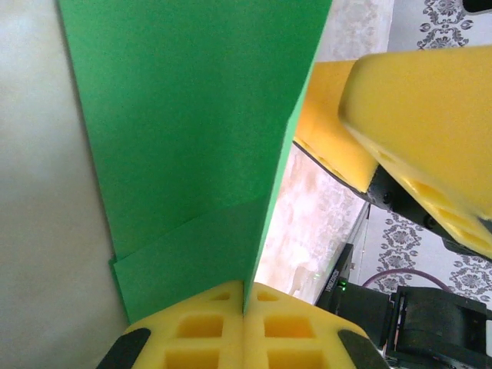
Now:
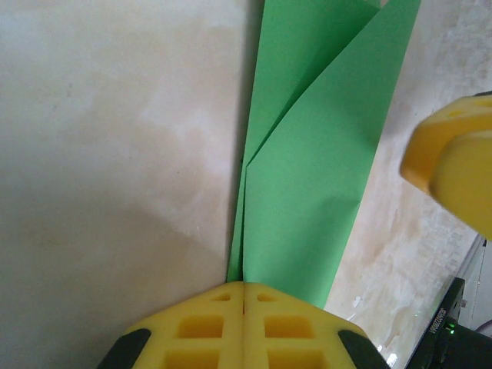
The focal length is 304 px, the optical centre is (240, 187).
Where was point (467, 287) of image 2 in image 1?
[354, 254]
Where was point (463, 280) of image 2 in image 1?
[352, 246]
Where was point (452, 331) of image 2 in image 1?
[343, 288]
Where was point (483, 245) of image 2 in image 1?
[367, 218]
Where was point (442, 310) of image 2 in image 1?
[336, 271]
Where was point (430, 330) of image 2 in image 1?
[326, 289]
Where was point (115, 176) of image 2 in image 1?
out of view
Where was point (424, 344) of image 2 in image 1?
[321, 301]
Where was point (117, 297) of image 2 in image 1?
out of view
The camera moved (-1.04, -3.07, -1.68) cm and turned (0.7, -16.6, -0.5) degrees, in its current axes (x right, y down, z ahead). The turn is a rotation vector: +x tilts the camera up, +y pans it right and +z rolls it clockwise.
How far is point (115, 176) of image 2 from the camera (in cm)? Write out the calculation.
Match in image 1: out of view, so can't triangulate
Depth by eye ~ 6.2 cm
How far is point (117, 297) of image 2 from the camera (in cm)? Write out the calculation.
Match in image 1: out of view, so can't triangulate
Depth by eye ~ 6.7 cm
